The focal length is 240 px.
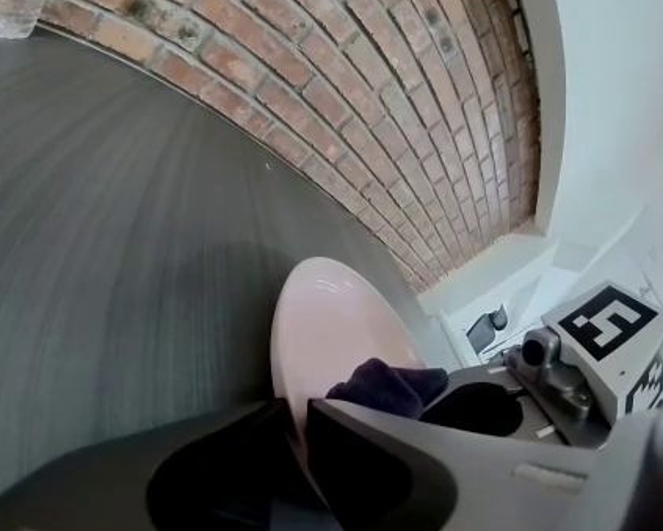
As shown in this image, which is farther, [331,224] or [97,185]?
[331,224]

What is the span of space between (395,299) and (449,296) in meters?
0.910

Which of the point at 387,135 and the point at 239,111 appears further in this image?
the point at 387,135

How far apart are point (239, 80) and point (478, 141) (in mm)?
672

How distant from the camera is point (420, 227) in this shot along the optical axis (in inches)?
34.47

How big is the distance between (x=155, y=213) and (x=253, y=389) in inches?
5.44

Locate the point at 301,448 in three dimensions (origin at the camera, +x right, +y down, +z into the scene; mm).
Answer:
(-11, 86, 92)

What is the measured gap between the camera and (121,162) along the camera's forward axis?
0.135 m

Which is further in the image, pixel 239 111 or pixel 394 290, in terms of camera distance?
pixel 394 290

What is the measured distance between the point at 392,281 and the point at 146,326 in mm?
559

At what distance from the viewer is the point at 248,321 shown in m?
0.152

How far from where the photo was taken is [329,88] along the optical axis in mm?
418

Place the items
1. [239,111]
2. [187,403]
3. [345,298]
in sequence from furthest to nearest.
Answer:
[239,111], [345,298], [187,403]

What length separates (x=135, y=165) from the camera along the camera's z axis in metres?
0.146

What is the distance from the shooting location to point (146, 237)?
0.122 m

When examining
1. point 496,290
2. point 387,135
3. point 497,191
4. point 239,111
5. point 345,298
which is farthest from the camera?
point 496,290

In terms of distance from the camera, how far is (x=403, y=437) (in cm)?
6.0

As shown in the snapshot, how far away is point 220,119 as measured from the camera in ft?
1.193

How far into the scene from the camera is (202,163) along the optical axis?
0.230 meters

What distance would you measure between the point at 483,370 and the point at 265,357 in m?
0.169

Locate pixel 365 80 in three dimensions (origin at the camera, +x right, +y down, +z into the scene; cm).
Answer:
(8.1, -37.6, 42.7)

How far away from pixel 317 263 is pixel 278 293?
0.140 feet

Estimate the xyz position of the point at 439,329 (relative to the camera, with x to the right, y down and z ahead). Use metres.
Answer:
(0.489, 0.277, 1.010)
